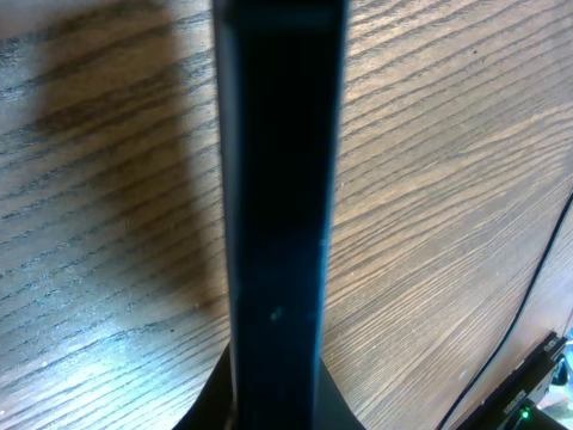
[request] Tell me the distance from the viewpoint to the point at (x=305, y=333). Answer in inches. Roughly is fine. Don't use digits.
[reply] Two inches
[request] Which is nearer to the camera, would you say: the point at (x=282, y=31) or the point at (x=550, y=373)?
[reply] The point at (x=282, y=31)
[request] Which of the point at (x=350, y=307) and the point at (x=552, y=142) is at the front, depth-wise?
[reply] The point at (x=350, y=307)
